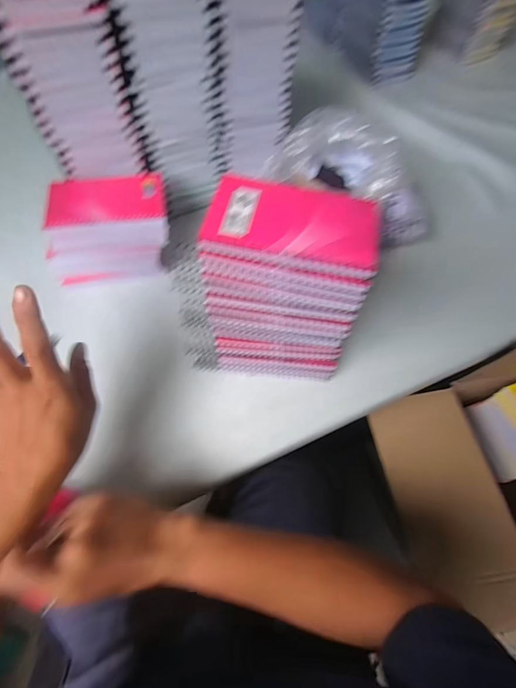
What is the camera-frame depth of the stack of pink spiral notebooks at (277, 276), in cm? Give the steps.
Edges: (290, 185), (291, 375)
Real size parallel to the image plane ≈ 18.8 cm
Size in the image = √((291 - 290)² + (375 - 185)²) = 190 px
Focal length ≈ 350 px
Distance from the camera = focal length × real size / size in the image = 350 × 18.8 / 190 = 34.6 cm
